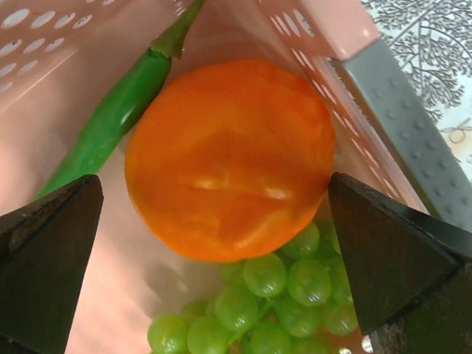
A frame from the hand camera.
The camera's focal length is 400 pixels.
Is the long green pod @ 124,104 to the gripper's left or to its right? Confirmed: left.
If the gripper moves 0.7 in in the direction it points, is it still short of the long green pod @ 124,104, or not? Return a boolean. True
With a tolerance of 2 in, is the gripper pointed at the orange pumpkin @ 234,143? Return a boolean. True
